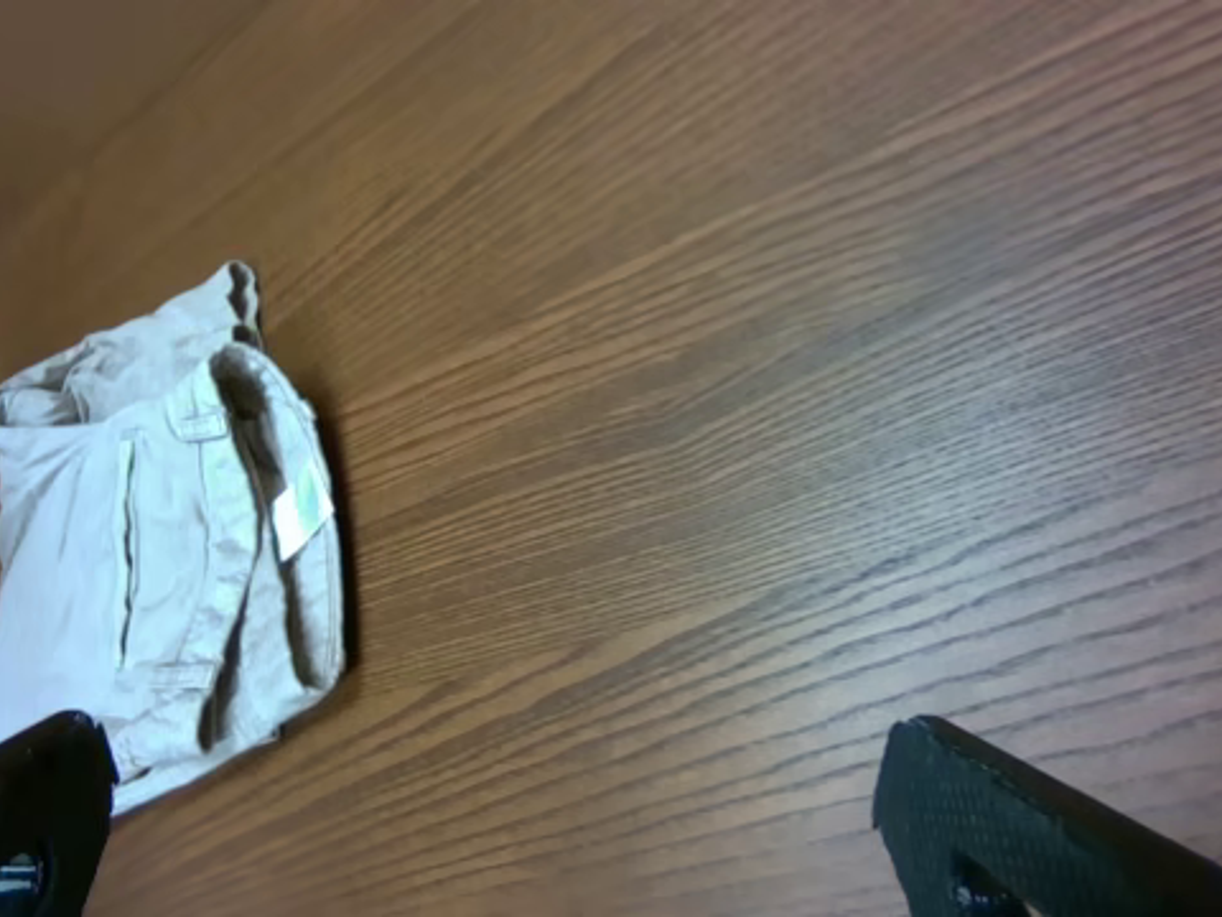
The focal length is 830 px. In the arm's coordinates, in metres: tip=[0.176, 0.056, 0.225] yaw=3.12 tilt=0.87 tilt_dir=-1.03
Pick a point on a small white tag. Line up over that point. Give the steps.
Small white tag: at (301, 508)
Spot straight below the gripper: (855, 713)
Gap right in the image ≈ -0.267 m
Gap up in the image ≈ 0.099 m
Image right, in the arm's axes = (cos(yaw), sin(yaw)) = (cos(3.12), sin(3.12)) = (-1.000, 0.022)
Image up, in the arm's axes = (-sin(yaw), cos(yaw)) = (-0.022, -1.000)
Move = gap right × image right + gap up × image up = -0.267 × (-1.000, 0.022) + 0.099 × (-0.022, -1.000) = (0.265, -0.105) m
Goal = tip + move = (0.176, 0.056) + (0.265, -0.105) = (0.441, -0.049) m
Length of the move = √(0.265² + (-0.105)²) = 0.285 m
Lined up already (within 0.02 m)? 0.285 ≥ 0.02, so no
